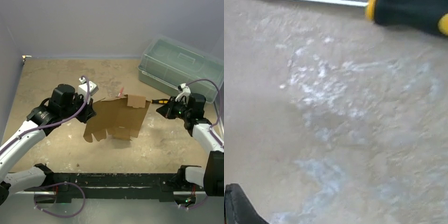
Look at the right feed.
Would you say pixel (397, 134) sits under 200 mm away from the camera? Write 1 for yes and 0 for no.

0

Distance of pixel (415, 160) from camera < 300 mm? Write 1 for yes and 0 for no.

1

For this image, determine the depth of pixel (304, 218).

Roughly 247 mm from the viewpoint.

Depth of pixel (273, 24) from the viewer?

276 mm or so.

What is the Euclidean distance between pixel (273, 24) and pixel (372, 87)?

My estimate is 81 mm.

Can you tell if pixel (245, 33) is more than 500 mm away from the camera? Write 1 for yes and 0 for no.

0

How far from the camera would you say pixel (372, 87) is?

Somewhere near 248 mm.

